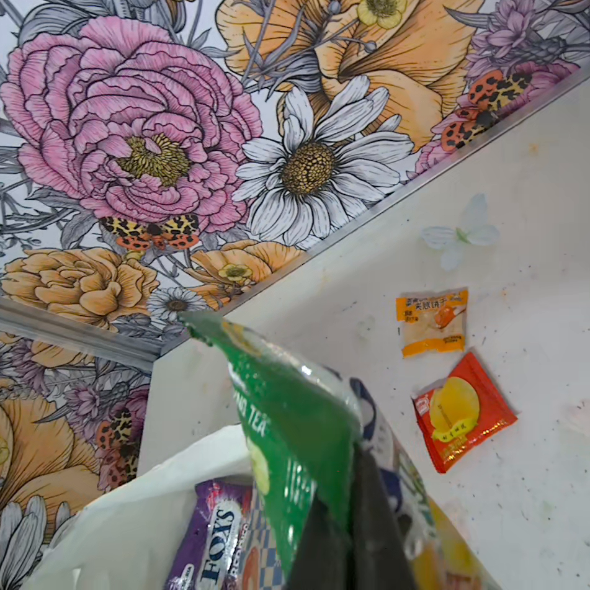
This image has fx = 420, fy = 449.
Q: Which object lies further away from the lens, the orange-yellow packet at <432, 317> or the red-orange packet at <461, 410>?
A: The orange-yellow packet sits farther back.
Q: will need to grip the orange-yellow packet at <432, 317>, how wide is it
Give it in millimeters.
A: About 89 millimeters, judging by the image.
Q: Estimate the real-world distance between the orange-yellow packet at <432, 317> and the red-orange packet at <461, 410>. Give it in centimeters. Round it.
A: roughly 11 centimeters
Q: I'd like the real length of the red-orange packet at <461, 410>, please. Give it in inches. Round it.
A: I'd put the red-orange packet at <461, 410> at 4 inches.
